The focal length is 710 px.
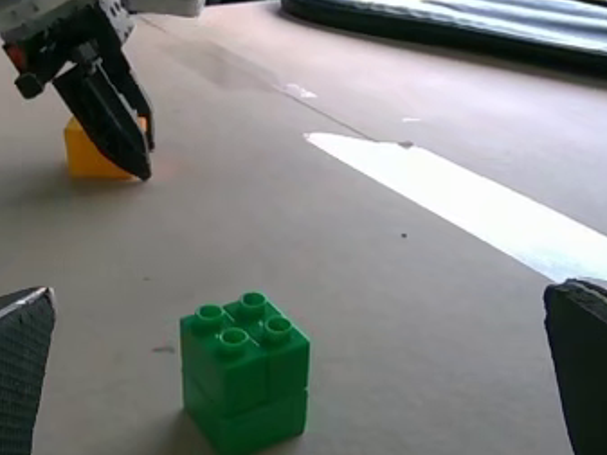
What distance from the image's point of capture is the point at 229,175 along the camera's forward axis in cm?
42.1

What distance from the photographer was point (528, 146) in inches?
18.87

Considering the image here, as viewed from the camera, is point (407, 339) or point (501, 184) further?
point (501, 184)

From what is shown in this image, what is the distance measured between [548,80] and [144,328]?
466 mm

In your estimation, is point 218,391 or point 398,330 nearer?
point 218,391

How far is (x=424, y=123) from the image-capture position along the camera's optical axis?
1.680 feet

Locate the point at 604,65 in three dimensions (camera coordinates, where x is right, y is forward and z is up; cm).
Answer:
(25.7, 63.4, 14.0)

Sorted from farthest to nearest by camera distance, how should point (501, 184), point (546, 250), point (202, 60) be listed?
1. point (202, 60)
2. point (501, 184)
3. point (546, 250)

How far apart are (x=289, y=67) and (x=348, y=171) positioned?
23.5 cm

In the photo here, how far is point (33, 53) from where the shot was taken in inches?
14.80

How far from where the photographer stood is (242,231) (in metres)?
0.361

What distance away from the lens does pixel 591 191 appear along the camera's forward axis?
42.1 centimetres

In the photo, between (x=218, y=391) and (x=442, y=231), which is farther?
(x=442, y=231)

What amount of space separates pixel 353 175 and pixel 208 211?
0.319 ft

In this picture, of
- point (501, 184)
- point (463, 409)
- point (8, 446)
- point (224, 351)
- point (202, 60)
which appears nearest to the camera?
point (8, 446)

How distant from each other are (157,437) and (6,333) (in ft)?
0.533

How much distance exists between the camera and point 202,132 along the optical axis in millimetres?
482

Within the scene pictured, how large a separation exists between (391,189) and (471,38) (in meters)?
0.340

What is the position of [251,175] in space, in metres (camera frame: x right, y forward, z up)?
(-0.032, 0.423, 0.031)

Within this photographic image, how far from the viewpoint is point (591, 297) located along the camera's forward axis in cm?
9.4

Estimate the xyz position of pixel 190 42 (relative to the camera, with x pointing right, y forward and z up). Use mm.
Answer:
(-114, 703, 185)

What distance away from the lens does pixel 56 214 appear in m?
0.367

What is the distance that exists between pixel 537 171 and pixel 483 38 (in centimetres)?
28.4
